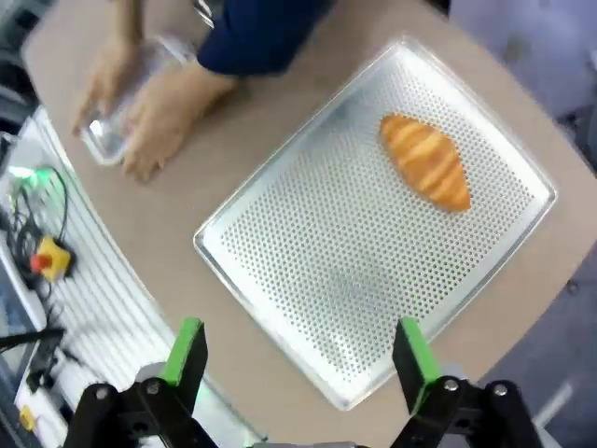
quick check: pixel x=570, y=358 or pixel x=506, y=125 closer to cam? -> Pixel x=506, y=125
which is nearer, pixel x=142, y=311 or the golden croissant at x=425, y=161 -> The golden croissant at x=425, y=161
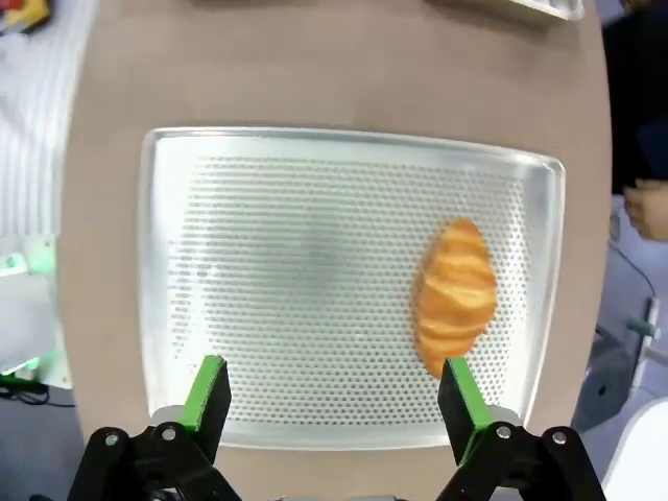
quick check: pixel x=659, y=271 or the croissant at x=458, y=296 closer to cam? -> The croissant at x=458, y=296
